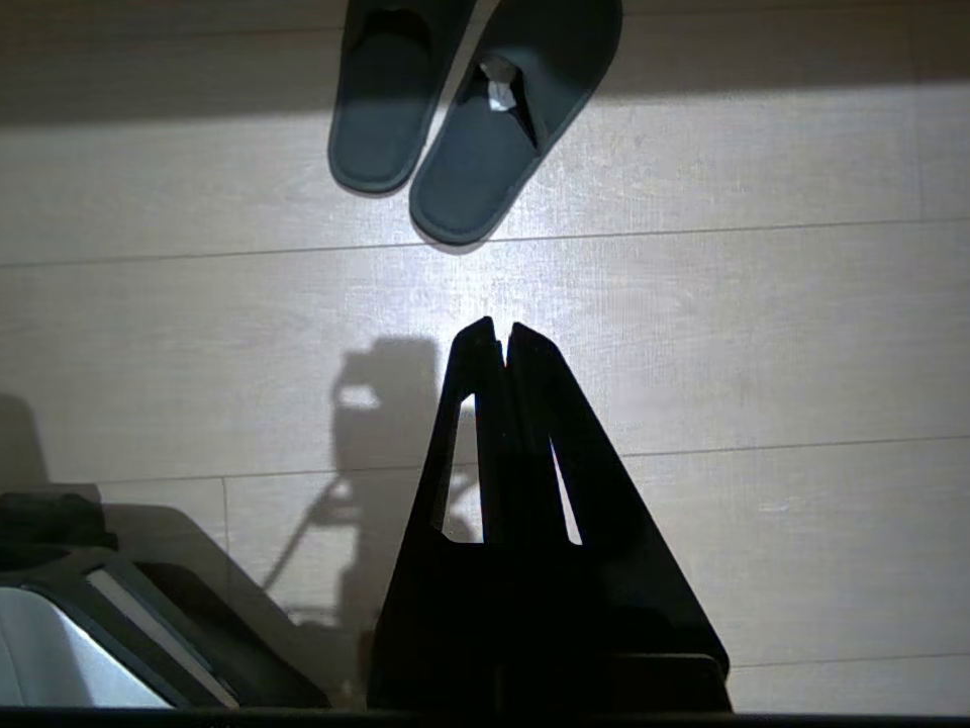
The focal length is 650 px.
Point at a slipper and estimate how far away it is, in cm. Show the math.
Pixel: (551, 38)
Edge pixels: (461, 86), (560, 136)
Size in pixels = √((560 − 461)² + (136 − 86)²) = 111 px
Real size ≈ 9.7 cm
Distance = focal length × real size / size in pixels = 650 × 9.7 / 111 = 56.8 cm
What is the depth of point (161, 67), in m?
0.573
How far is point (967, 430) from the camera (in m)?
0.586
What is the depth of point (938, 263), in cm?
58.3
